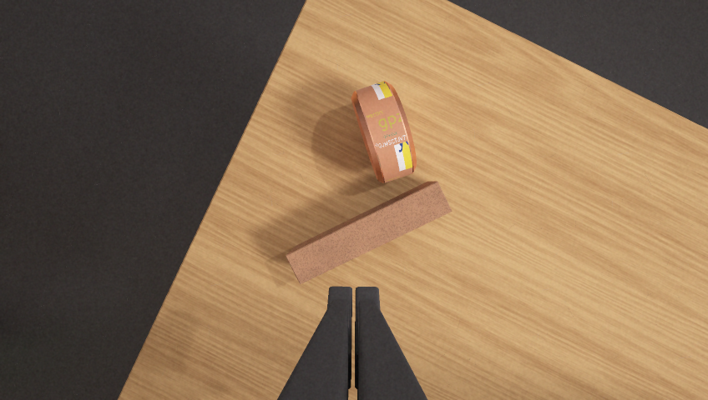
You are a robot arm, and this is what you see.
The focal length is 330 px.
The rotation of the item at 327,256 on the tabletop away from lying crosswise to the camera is 26 degrees.
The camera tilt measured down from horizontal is 86 degrees.
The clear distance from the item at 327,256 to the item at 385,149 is 15 mm.
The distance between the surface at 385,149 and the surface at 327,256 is 109 mm.
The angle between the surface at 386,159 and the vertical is 54 degrees.
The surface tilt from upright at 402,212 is 90 degrees.
